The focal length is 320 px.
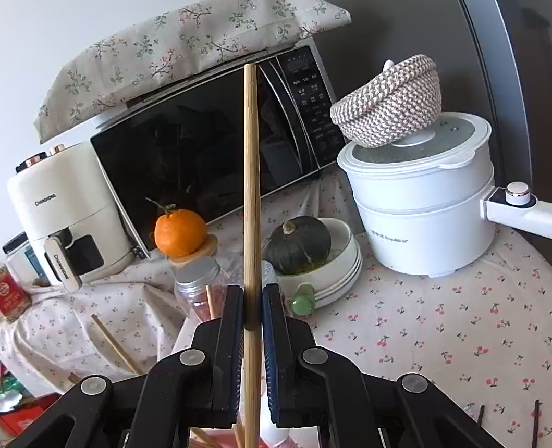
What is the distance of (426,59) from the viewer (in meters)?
0.35

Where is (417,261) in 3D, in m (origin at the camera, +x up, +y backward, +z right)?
(-0.052, -0.409, 0.194)

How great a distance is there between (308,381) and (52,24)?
3.351 feet

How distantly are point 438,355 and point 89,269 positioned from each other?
635 mm

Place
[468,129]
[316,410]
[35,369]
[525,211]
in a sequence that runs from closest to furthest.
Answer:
[316,410] < [525,211] < [468,129] < [35,369]

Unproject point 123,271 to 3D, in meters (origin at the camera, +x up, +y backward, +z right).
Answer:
(-0.103, -0.627, -0.324)

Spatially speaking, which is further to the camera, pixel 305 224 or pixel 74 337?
pixel 74 337

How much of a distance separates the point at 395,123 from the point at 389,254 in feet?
0.60

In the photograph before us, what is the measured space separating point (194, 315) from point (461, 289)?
44.2cm

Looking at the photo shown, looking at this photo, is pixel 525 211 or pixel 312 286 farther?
pixel 312 286

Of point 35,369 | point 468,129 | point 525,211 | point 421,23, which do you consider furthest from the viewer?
point 35,369

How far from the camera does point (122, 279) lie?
0.59 meters

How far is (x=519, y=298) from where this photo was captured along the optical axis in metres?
0.31

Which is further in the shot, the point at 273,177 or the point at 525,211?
the point at 273,177

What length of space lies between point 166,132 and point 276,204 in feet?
0.87

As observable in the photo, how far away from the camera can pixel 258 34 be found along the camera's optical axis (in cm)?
48.8

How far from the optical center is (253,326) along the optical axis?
11.6 cm

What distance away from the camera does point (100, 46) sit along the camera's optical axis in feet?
1.38

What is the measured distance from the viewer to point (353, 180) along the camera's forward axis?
42.7 cm

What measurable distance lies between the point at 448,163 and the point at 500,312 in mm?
194

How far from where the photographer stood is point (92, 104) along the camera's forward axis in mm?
423

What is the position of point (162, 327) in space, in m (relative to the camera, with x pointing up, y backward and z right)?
(-0.209, -0.593, -0.225)

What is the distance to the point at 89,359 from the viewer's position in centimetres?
56.6
